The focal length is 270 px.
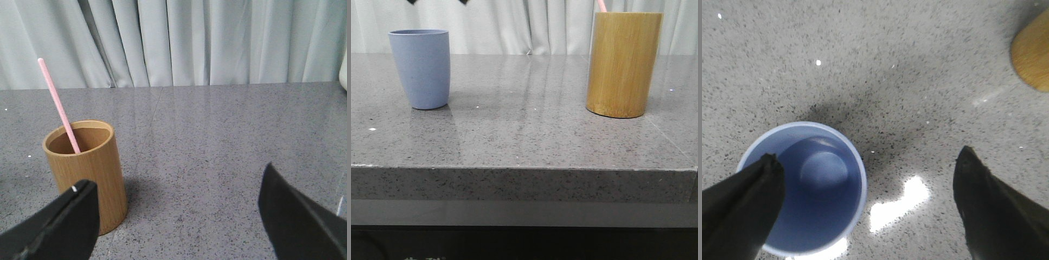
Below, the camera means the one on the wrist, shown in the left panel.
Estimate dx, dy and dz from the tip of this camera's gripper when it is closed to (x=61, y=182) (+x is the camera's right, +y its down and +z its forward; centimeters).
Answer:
(-13.0, 3.5, 19.3)

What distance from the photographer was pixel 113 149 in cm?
32.2

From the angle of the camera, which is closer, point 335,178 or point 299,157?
point 335,178

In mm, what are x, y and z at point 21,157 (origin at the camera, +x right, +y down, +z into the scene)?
(-290, 66, 519)

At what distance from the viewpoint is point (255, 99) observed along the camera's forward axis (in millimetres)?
681

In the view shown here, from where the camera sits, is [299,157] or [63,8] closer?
[299,157]

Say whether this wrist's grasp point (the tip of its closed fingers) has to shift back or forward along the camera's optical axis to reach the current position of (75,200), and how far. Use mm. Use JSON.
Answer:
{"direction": "back", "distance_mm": 23}

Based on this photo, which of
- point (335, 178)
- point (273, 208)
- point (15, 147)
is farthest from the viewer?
point (15, 147)

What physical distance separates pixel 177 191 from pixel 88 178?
154 mm

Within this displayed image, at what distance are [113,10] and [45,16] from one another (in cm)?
18.9

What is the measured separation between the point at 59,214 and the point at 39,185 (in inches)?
16.19

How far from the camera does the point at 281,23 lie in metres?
0.682

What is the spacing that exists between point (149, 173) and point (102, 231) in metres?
0.132

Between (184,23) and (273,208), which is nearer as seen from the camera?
(273,208)

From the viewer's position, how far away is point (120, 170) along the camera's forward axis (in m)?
0.350

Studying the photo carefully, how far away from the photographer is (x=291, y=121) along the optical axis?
57.3cm

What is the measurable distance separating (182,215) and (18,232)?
0.315 metres

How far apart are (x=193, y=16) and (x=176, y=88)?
0.646ft

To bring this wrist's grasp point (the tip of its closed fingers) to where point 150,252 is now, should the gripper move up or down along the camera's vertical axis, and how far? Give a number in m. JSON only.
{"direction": "down", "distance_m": 0.123}

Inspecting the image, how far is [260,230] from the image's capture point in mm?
342

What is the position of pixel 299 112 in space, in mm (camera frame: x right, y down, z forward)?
(289, -26, 607)

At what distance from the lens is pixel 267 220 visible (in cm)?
10.6

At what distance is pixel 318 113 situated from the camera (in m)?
0.599

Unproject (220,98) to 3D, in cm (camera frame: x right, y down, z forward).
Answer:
(12.9, -6.7, 70.0)

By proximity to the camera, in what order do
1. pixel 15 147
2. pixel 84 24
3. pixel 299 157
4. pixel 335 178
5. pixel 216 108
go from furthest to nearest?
1. pixel 84 24
2. pixel 216 108
3. pixel 15 147
4. pixel 299 157
5. pixel 335 178

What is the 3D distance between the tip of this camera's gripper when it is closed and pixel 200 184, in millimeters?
315

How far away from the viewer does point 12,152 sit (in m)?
0.537
